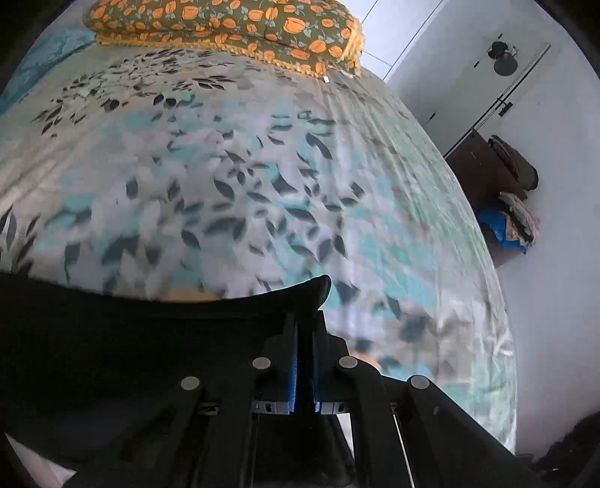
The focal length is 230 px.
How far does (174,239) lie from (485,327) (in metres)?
0.39

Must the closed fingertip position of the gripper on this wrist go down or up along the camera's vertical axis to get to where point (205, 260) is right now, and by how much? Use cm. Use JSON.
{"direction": "up", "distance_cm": 3.5}

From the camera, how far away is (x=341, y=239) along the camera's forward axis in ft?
0.72

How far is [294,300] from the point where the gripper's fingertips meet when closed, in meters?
0.02

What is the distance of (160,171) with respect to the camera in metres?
0.18

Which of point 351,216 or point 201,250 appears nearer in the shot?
point 201,250

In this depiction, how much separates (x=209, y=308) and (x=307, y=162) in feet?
0.64

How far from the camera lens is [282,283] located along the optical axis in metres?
0.18

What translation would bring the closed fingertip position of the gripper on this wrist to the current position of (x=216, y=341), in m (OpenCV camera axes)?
(-0.057, 0.017, 0.006)

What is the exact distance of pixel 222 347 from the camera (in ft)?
0.44

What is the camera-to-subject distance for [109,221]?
143 millimetres

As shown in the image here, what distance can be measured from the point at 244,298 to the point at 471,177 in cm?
152.7

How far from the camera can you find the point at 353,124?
0.36 metres

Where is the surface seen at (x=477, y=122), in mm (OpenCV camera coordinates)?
(1620, -1252, 1406)

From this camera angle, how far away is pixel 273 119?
0.918 feet

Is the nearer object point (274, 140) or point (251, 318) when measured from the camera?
point (251, 318)

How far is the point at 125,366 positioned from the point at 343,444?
0.15m

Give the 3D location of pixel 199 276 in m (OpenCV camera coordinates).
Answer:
(-0.075, 0.013, 0.156)

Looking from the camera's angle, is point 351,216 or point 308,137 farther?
point 308,137

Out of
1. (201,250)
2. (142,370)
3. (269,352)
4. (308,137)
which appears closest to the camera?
(269,352)

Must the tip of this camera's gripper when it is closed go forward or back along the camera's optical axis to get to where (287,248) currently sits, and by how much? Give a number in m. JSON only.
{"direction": "forward", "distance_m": 0.064}

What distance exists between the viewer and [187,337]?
130 millimetres

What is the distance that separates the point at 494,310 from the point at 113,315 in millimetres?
470

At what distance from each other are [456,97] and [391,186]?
8.165ft

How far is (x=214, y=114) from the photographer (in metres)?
0.25

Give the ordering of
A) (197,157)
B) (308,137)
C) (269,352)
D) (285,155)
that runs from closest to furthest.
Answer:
(269,352) → (197,157) → (285,155) → (308,137)

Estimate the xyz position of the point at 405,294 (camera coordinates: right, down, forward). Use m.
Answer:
(0.104, 0.037, 0.216)
